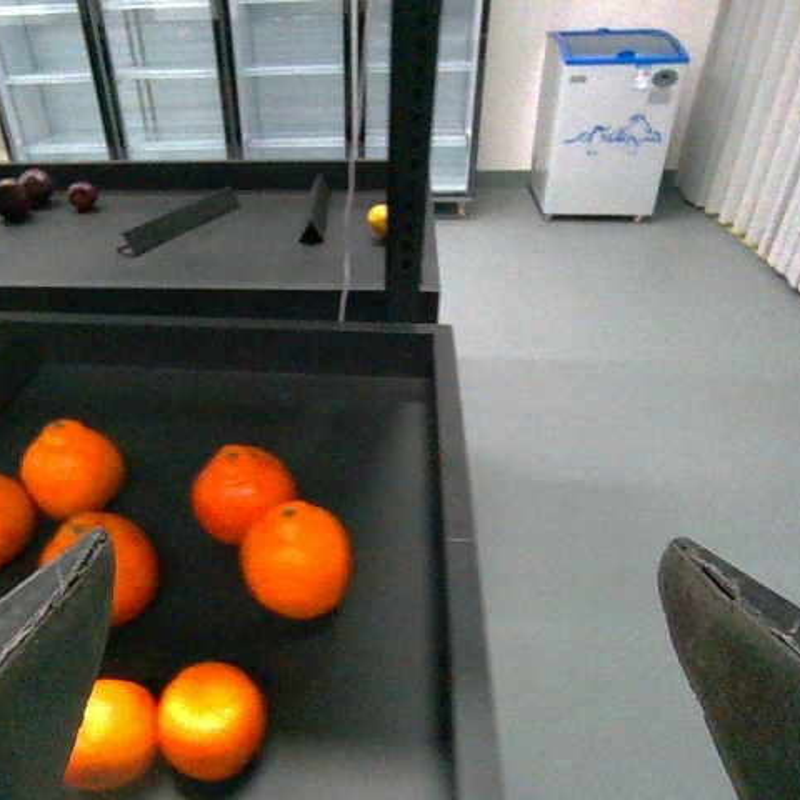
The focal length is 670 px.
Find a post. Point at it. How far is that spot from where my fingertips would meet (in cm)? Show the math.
Where the fingertips would meet: pixel (384, 557), depth ≈ 10.0 cm
Post: pixel (412, 149), depth ≈ 79.4 cm
Forward = object depth - fingertip depth = 79.4 - 10.0 = 69.4 cm
Right of the fingertips ≈ 8.8 cm
Down from the fingertips ≈ -33.3 cm
Total distance = sqrt(forward^2 + right^2 + down^2) = sqrt(69.4^2 + 8.8^2 + (-33.3)^2) = 77.5 cm
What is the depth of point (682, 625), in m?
0.09
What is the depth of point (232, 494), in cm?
59.6
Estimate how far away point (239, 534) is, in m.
0.60
